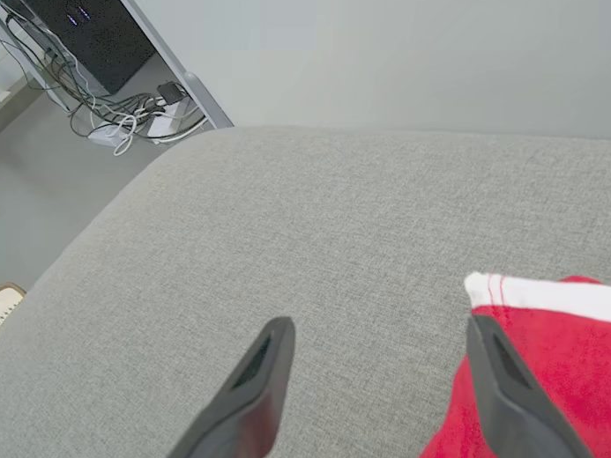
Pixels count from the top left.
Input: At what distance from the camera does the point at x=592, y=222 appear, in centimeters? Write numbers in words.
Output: Twenty-two centimetres
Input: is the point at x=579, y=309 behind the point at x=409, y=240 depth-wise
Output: No
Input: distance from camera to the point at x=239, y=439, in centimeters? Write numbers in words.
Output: Eight centimetres
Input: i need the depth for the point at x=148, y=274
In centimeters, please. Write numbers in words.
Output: Thirty-nine centimetres
